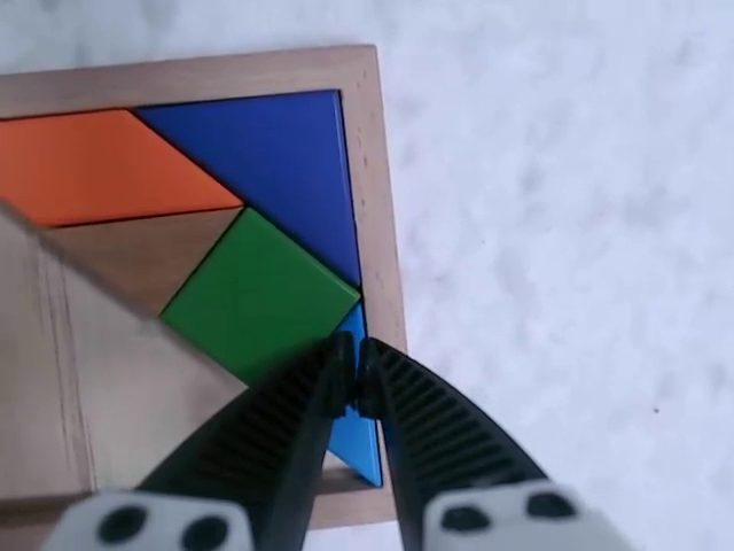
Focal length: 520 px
Input: Based on this photo, what's the distance between the brown triangle located at [148, 258] and the green square located at [258, 292] in centimeters? A rough figure will do. Write numbers in words.
Output: Three centimetres
Input: how far away is the spot at [197, 452] from the camera in this shot
In centimeters, please. A rough figure will do. Write numbers in words.
Output: Nine centimetres
Input: Where along the depth axis is the square wooden tray located at [365, 137], counting from the camera in centimeters? A rough figure will do. Write numbers in words.
Output: Thirteen centimetres
Input: What's the depth to the green square located at [258, 292] in centimeters? A rough figure will do. Write numbers in words.
Output: Thirteen centimetres
Input: If I'm looking through this camera, how far away is the brown triangle located at [148, 258] in centimeters? A rough figure will do. Write numbers in words.
Output: Thirteen centimetres
Input: Give me the depth of the spot at [585, 99]. In centimeters, please. A rough figure will do. Write numbers in words.
Output: Fourteen centimetres
Input: Would the spot at [617, 69] be more than 30 centimetres from the camera in this shot?
Output: No
